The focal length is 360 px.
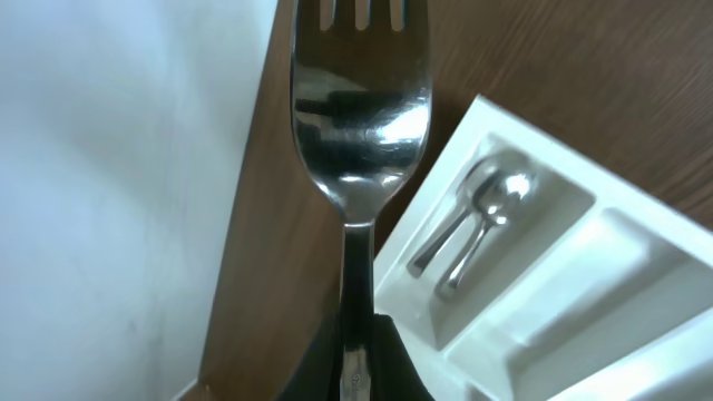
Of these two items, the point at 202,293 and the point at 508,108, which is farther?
the point at 202,293

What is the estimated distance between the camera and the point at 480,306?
14.25 inches

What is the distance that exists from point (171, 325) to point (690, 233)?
2.416 feet

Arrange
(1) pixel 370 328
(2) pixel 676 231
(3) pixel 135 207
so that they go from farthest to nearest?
1. (3) pixel 135 207
2. (2) pixel 676 231
3. (1) pixel 370 328

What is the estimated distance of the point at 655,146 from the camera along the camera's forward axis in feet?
0.89

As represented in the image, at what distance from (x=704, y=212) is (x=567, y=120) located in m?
0.12

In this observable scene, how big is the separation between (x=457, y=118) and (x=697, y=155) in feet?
0.58

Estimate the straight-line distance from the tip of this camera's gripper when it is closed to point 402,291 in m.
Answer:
0.35

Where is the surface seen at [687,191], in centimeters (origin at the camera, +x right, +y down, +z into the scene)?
(25.5, -0.6, 27.2)

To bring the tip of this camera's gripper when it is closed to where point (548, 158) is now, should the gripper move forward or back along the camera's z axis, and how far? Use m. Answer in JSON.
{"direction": "forward", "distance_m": 0.176}

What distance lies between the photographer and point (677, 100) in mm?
255

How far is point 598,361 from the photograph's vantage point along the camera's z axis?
315 mm

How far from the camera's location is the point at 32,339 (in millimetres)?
403

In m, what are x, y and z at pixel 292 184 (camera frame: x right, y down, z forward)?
(-0.082, -0.020, 0.489)

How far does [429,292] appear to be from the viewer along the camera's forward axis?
43.8 centimetres

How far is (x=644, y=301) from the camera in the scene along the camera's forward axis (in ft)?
0.98

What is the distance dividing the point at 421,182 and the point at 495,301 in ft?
0.45

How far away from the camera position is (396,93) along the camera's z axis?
8.7cm

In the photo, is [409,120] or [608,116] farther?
[608,116]

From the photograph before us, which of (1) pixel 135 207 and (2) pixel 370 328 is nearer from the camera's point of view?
(2) pixel 370 328

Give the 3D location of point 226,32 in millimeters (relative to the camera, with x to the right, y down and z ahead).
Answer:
(-126, -166, 358)

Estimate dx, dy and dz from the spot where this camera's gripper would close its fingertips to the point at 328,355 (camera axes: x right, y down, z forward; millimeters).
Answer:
(-5, -5, -26)

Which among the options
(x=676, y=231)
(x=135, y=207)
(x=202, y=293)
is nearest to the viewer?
(x=676, y=231)

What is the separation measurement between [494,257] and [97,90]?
0.39m

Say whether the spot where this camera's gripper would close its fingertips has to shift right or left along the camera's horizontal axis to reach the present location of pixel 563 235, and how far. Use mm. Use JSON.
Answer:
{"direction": "right", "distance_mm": 167}

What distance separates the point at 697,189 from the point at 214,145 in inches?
18.62

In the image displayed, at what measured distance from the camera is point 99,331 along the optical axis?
19.43 inches
